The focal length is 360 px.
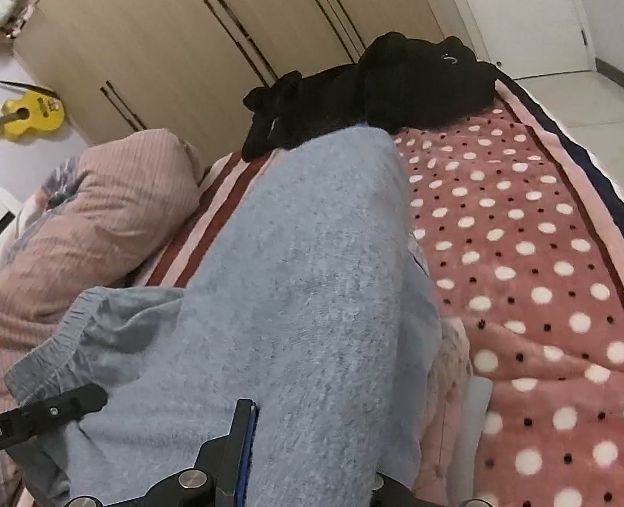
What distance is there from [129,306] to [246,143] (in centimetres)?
81.4

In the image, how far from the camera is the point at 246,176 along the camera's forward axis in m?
0.856

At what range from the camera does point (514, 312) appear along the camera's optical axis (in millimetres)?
267

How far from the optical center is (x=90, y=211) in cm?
66.7

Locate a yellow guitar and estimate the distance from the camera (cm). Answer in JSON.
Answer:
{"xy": [15, 116], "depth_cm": 145.0}

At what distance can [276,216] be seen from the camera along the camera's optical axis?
0.506 feet

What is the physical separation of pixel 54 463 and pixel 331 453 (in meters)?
0.183

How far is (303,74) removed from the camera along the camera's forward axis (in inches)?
63.09

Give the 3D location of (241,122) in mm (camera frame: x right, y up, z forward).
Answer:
(-349, 702, 1781)

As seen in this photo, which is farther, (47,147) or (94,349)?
(47,147)

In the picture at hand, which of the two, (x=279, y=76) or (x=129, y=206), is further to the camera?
(x=279, y=76)

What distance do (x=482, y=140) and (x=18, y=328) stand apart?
859mm

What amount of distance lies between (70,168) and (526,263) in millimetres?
928

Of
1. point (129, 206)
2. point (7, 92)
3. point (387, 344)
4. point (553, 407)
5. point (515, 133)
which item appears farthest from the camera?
point (7, 92)

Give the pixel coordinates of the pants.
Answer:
(295,285)

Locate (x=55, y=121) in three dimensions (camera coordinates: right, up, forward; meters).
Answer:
(-1.528, 0.914, 1.707)

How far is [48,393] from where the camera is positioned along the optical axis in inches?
6.68

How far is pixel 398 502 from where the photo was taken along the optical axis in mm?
65

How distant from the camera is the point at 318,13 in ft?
4.519
